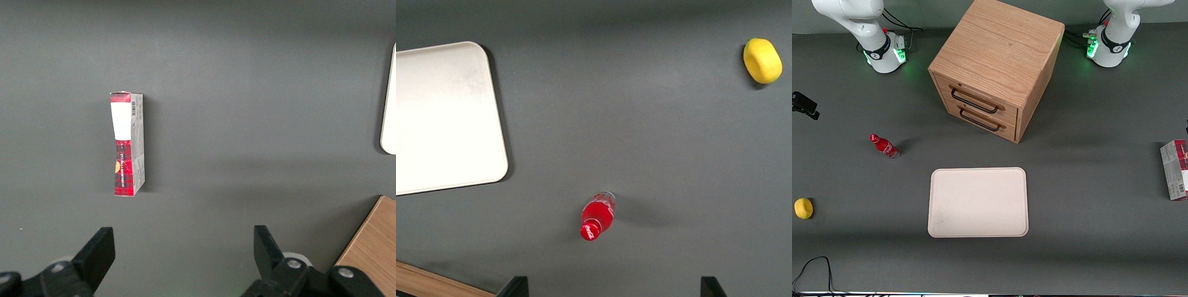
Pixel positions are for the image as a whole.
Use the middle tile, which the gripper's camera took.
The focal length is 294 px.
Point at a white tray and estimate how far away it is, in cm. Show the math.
Location: (437, 121)
Opposite edges: (427, 47), (447, 187)
Span in the image = sqrt((447 - 427)**2 + (187 - 47)**2) = 141 px
True span ~ 27.3 cm
Depth = focal length * true span / span in the image = 294 * 27.3 / 141 = 56.9 cm
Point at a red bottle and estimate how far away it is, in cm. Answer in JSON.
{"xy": [595, 218], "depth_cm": 43.2}
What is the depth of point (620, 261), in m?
0.619
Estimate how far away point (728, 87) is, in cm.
56.6
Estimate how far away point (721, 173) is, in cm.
59.1
